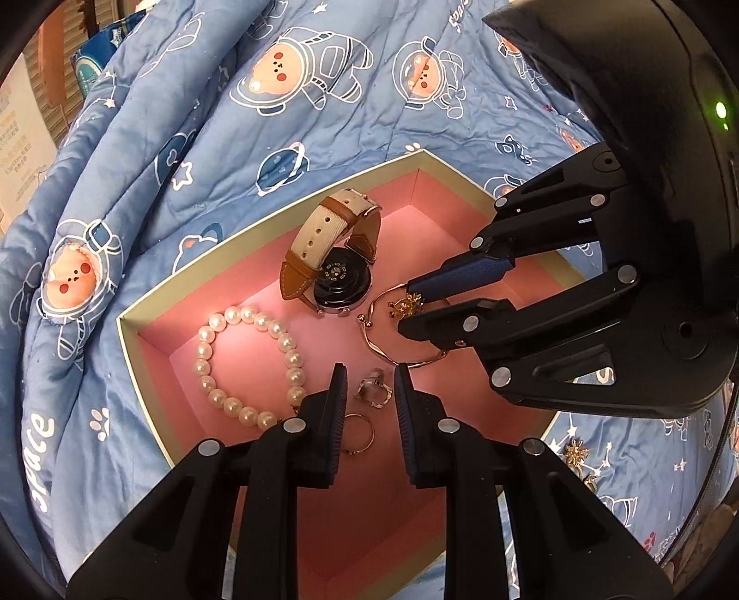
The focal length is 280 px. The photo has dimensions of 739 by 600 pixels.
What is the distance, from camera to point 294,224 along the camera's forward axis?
0.136 meters

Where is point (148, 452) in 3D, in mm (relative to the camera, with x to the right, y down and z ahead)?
(-112, 79, 95)

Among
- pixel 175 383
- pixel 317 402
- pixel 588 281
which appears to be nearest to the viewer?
pixel 588 281

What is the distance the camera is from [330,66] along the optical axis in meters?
0.158

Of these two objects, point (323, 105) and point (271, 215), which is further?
point (323, 105)

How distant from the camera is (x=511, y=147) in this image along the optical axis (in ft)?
0.874

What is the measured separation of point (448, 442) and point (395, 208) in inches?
6.28

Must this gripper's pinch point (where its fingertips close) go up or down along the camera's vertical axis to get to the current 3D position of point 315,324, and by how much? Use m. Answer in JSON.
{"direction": "up", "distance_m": 0.021}

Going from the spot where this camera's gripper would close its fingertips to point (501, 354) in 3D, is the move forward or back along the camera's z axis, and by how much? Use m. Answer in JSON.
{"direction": "back", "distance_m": 0.040}

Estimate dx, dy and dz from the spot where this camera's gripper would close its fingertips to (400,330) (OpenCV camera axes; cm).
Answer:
(1.6, -1.8, 1.3)

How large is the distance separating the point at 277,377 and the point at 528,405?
111 millimetres

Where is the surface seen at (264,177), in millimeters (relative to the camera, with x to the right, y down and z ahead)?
(-81, -94, 196)

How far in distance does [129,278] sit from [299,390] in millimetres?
139

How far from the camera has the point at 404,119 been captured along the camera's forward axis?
0.749ft

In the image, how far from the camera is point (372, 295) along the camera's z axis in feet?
0.526

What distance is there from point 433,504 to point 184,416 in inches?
4.83

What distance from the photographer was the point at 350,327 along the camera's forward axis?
14.9 cm

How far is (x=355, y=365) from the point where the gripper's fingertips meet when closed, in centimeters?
1.1

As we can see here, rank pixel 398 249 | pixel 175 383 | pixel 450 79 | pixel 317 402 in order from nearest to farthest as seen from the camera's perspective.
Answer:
1. pixel 317 402
2. pixel 175 383
3. pixel 398 249
4. pixel 450 79

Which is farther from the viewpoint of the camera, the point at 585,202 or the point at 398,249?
the point at 398,249

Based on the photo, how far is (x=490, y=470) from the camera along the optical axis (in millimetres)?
58

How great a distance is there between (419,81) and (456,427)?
0.919 feet

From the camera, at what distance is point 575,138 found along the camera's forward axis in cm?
31.9

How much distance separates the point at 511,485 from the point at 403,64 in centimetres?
29.7

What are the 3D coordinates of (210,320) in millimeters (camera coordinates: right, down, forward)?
(-84, 12, 134)

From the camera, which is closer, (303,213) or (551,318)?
(551,318)

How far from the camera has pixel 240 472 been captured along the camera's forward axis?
6.2 centimetres
